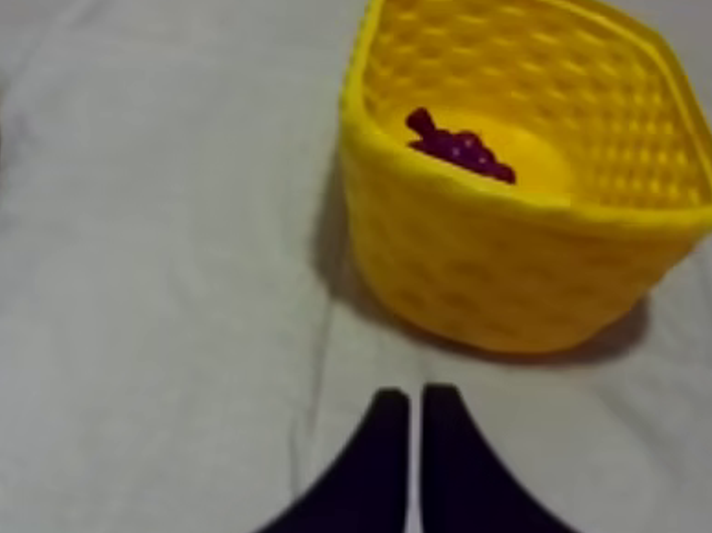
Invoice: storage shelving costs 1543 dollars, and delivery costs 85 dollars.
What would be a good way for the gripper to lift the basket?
Pinch its rim gently and keep it level as it lifts.

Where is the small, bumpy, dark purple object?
It is inside the yellow basket.

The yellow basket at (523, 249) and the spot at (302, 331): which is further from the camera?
The spot at (302, 331)

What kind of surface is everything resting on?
A grey-white cloth

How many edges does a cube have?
12 edges

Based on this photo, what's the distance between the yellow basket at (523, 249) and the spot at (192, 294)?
15.5 centimeters

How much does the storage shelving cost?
1543 dollars

